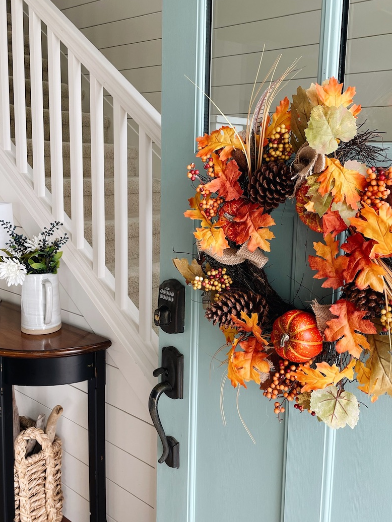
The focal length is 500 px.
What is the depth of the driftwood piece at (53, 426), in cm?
196.3
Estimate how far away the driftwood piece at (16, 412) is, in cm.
203.5
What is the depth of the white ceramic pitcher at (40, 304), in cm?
176.7
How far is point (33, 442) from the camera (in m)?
2.010
